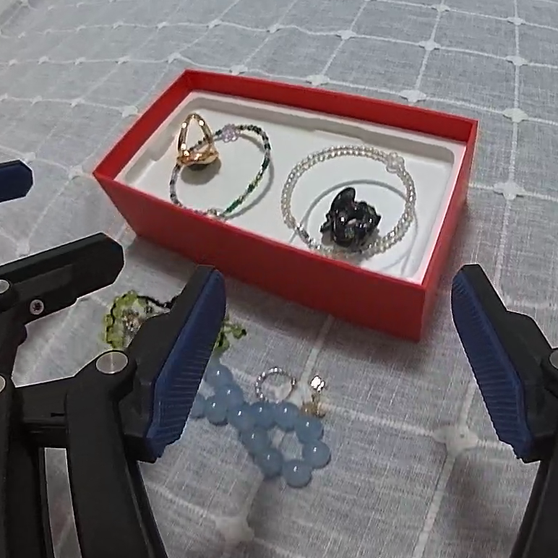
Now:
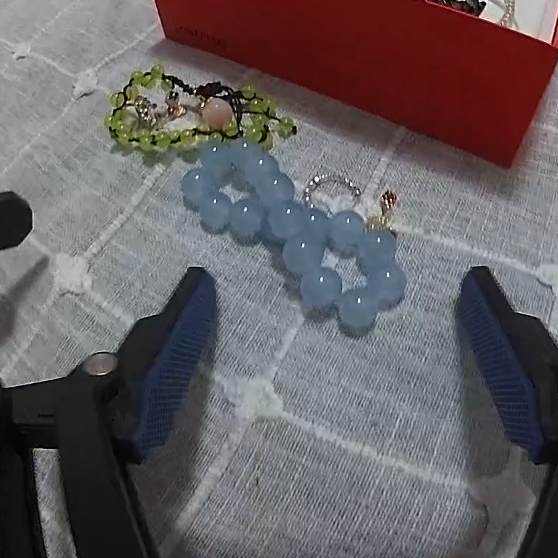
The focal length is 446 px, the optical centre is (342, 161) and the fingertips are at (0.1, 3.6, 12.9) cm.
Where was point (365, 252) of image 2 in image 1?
[300, 432]
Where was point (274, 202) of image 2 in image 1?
[230, 406]
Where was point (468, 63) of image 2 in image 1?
[363, 291]
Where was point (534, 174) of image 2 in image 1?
[439, 346]
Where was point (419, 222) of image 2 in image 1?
[341, 402]
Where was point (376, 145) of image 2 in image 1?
[309, 337]
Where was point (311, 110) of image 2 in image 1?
[258, 310]
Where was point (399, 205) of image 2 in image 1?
[326, 389]
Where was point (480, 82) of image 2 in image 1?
[373, 297]
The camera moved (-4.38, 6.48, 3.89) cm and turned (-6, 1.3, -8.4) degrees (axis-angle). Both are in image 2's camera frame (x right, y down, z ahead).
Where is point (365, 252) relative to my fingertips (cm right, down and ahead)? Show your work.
In image 1: (300, 432)
Lens distortion: too large to triangulate
Estimated depth ≈ 13.2 cm
Right of the camera = (x − centre x) × depth ÷ focal length = (365 − 342) × 13.2 ÷ 446 = 0.7 cm
Down from the camera = (y − centre y) × depth ÷ focal length = (252 − 161) × 13.2 ÷ 446 = 2.7 cm
From the fingertips = (right, down, depth) − fingertips = (0.7, 2.7, 13.2) − (0.1, 3.6, 12.9) = (0.6, -0.9, 0.3) cm
Between the fingers? maybe
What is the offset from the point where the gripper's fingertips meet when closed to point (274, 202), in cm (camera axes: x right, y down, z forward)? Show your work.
In image 1: (230, 406)
Lens distortion: too large to triangulate
Estimated depth ≈ 14.1 cm
Right of the camera = (x − centre x) × depth ÷ focal length = (274 − 342) × 14.1 ÷ 446 = -2.1 cm
Down from the camera = (y − centre y) × depth ÷ focal length = (202 − 161) × 14.1 ÷ 446 = 1.3 cm
From the fingertips = (right, down, depth) − fingertips = (-2.1, 1.3, 14.1) − (0.1, 3.6, 12.9) = (-2.2, -2.3, 1.2) cm
Between the fingers? no
